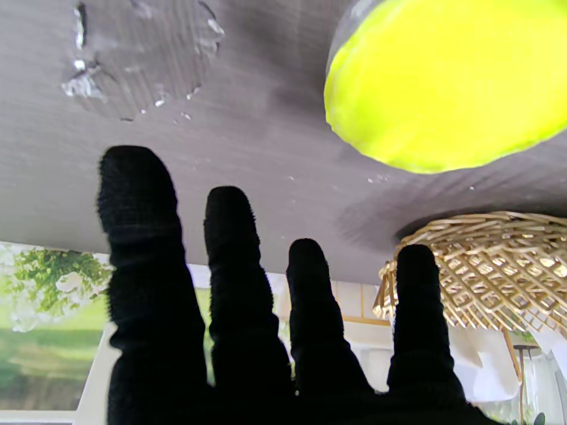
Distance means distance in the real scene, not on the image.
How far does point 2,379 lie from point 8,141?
42.2cm

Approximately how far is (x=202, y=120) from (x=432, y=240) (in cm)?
19.6

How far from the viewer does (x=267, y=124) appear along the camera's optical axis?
0.16 m

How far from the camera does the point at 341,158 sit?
0.19 metres

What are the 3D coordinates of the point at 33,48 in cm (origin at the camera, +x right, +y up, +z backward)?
(-9.7, 6.4, -13.2)

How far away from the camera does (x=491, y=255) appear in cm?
20.7

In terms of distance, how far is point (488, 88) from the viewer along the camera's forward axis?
0.340 ft

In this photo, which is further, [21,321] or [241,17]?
[21,321]

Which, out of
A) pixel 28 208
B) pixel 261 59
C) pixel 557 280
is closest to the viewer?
pixel 261 59

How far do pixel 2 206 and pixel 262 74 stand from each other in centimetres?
33.4

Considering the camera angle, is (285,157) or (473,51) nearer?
(473,51)

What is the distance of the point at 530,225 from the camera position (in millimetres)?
216

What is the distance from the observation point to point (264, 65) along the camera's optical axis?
0.417 feet

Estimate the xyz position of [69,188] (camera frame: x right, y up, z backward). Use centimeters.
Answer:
(-17.1, 2.0, -27.2)

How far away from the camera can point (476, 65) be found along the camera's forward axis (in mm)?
97

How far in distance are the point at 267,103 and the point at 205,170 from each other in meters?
0.08

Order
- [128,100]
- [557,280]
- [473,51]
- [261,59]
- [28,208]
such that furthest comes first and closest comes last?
[28,208] → [557,280] → [128,100] → [261,59] → [473,51]

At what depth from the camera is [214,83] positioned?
14.0 cm

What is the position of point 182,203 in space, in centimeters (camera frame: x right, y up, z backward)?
(-8.4, 0.8, -27.9)

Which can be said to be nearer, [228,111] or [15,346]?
[228,111]

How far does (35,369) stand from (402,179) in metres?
0.55

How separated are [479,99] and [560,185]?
0.13 m

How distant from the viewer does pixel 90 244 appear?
0.47 m
